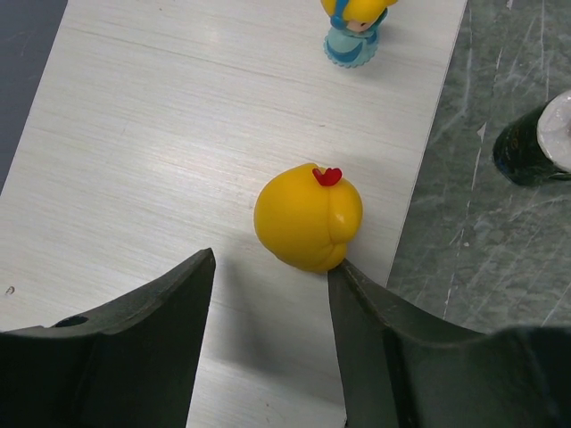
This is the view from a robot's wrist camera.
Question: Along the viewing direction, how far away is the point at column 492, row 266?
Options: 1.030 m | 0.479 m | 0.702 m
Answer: 0.479 m

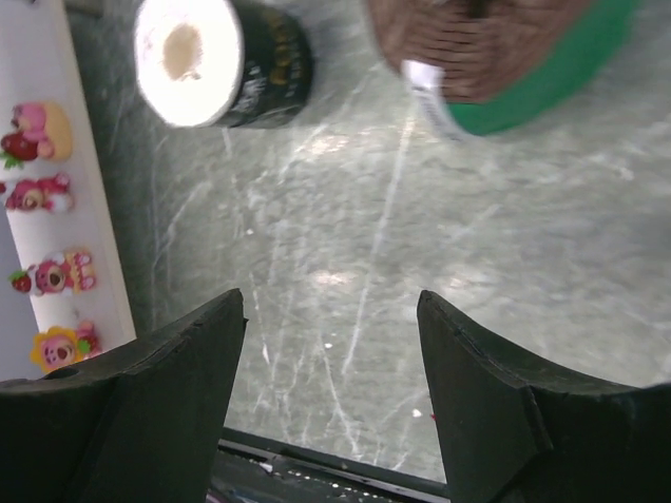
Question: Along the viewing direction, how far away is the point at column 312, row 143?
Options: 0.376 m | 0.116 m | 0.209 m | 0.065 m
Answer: 0.376 m

